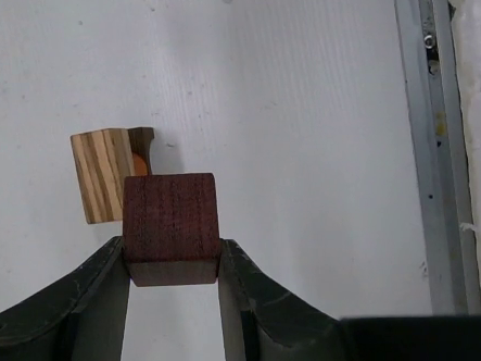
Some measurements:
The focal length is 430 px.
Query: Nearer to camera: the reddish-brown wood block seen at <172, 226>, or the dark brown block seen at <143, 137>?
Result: the reddish-brown wood block
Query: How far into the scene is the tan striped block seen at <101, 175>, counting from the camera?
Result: 0.271 metres
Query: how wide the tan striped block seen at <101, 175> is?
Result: 0.036 metres
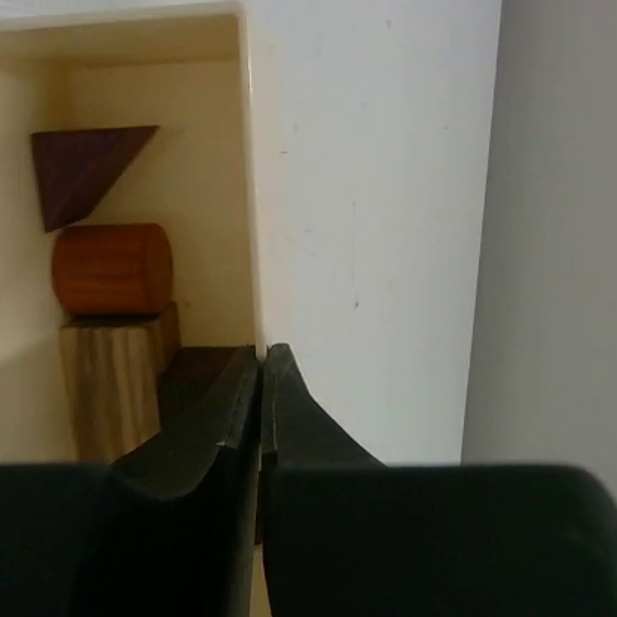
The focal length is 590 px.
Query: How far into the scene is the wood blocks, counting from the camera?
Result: 0.163 metres
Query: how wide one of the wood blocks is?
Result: 0.034 metres
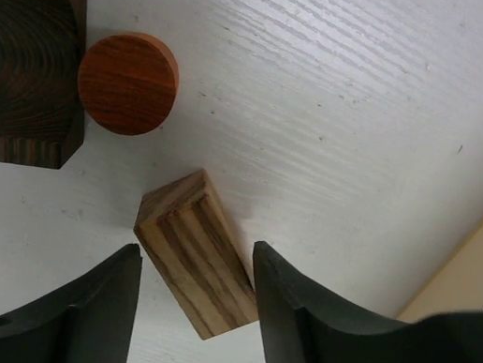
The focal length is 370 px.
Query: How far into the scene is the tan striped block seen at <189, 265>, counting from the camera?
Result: 0.135 metres
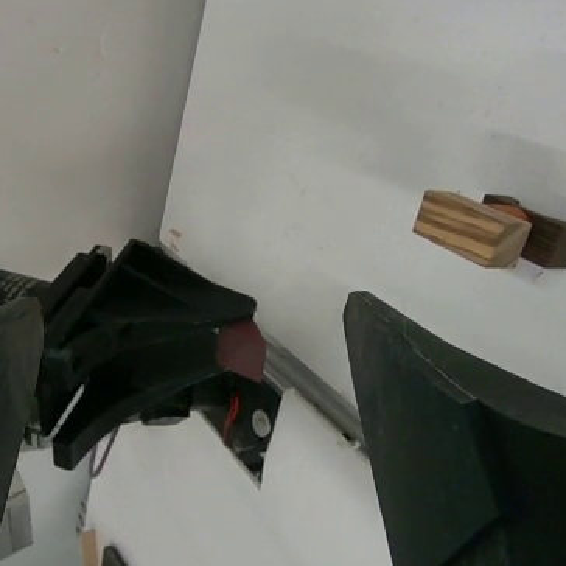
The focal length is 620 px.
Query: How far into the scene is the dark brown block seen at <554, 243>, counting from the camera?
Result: 0.377 metres
